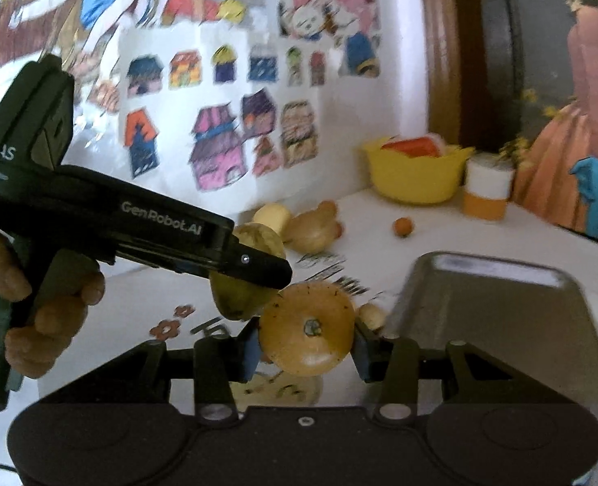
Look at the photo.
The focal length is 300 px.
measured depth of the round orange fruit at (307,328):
115 millimeters
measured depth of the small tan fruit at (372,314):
239 millimeters
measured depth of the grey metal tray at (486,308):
255 millimeters
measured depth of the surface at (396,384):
66 millimeters
